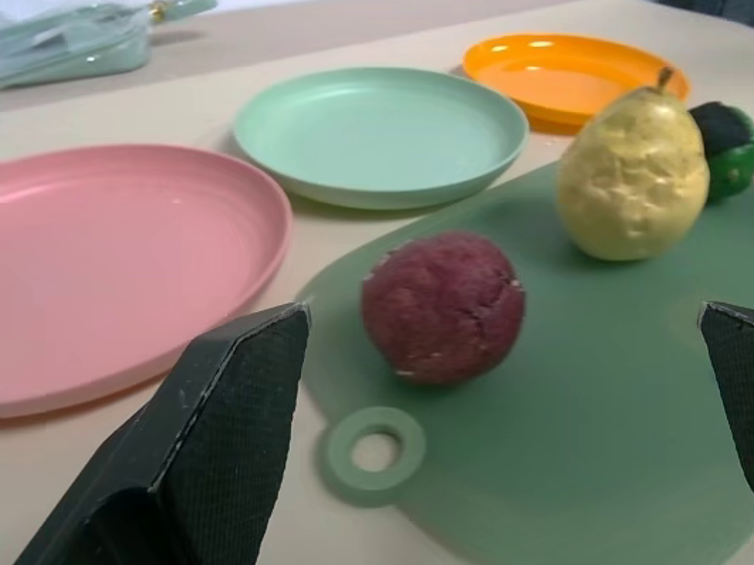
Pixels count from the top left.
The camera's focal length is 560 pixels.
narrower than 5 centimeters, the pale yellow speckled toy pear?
No
